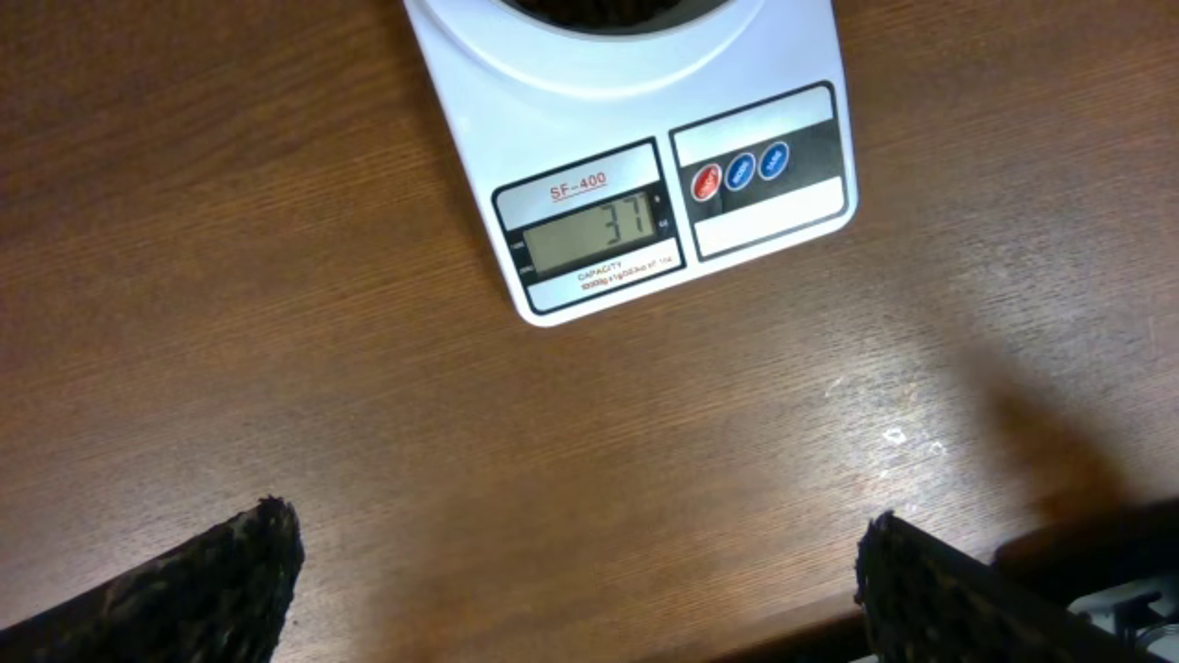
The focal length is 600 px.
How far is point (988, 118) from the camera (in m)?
0.266
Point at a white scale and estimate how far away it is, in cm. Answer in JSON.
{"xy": [653, 137], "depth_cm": 23.3}
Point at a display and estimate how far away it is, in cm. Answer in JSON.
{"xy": [608, 227], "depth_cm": 24.4}
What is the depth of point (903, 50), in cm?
25.5
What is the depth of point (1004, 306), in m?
0.290
